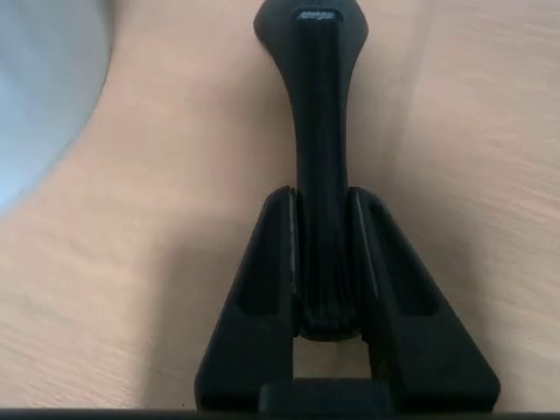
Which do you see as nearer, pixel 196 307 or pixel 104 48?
pixel 196 307

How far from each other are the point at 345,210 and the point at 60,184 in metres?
0.104

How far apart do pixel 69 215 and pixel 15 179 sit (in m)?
0.027

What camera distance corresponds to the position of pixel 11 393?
0.373 feet

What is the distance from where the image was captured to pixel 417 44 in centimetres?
17.3

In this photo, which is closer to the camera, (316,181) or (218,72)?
(316,181)

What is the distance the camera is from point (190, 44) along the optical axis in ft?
0.568

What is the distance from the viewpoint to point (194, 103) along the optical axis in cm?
15.9

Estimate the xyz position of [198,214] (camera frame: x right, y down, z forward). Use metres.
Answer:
(-0.029, 0.001, 0.137)

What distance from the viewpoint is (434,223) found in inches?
5.30

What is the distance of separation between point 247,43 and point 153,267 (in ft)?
0.355

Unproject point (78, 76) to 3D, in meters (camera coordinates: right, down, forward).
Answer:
(-0.082, -0.054, 0.158)

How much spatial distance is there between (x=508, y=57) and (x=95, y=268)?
0.192 m

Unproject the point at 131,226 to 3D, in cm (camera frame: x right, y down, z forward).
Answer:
(-5.2, 0.6, 13.6)

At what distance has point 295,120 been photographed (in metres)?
0.137

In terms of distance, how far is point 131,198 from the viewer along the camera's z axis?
140 mm

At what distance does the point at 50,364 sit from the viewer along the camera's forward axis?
0.117m

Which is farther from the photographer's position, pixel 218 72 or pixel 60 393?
pixel 218 72

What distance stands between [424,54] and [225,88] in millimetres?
91

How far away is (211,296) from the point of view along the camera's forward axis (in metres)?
0.125

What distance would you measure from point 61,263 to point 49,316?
1.8 cm
